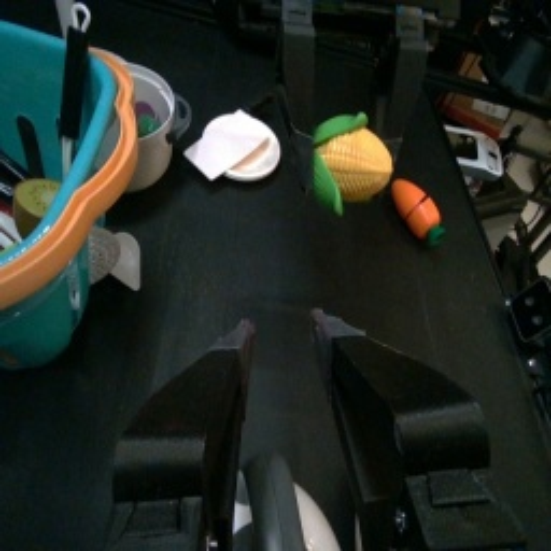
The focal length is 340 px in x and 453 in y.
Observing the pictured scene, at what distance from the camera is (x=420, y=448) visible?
0.072 meters

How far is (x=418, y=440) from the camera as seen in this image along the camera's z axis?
0.236 feet

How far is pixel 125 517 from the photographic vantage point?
68 mm

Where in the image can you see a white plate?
(270,162)

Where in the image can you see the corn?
(356,158)

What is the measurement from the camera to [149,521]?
0.067 m

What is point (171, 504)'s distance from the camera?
0.069 m
